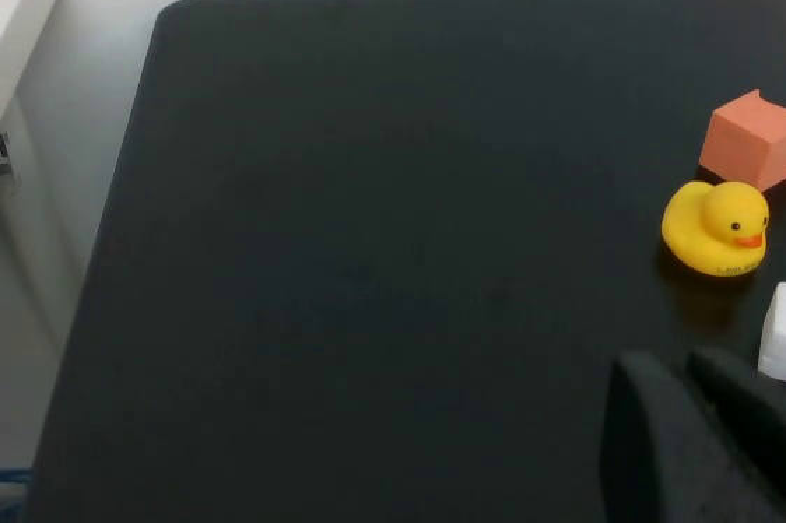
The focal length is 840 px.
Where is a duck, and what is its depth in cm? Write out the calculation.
Position in the image: (718, 231)
Opposite edges: (713, 276), (716, 185)
Span in the image = √((716 - 713)² + (276 - 185)²) = 91 px
Physical span ≈ 4.6 cm
Depth = focal length · physical span / span in the image = 840 · 4.6 / 91 = 42.5 cm
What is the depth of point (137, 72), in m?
0.717
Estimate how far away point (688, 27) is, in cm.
60.8
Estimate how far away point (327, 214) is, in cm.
46.5
